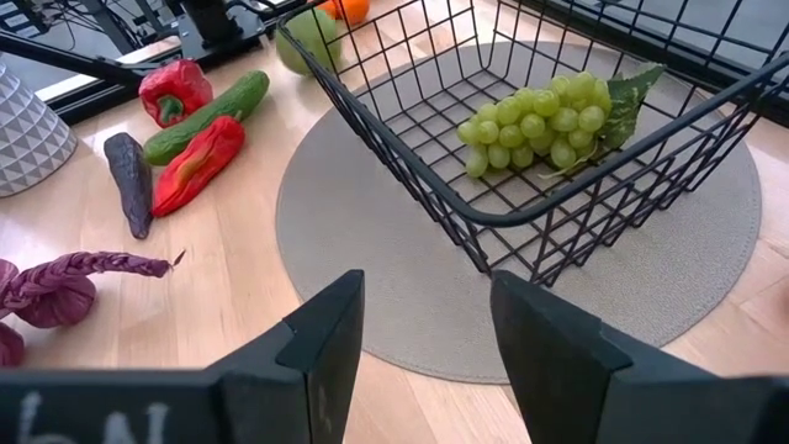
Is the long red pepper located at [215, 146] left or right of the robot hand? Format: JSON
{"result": "left"}
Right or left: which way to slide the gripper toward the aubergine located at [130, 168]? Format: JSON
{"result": "left"}
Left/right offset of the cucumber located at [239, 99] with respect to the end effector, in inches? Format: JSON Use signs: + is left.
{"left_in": 7.5}
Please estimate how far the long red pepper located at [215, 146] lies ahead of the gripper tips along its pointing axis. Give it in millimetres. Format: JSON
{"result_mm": 305}
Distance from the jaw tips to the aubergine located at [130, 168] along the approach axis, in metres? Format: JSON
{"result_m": 0.302}
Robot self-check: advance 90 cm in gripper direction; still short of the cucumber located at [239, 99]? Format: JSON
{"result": false}
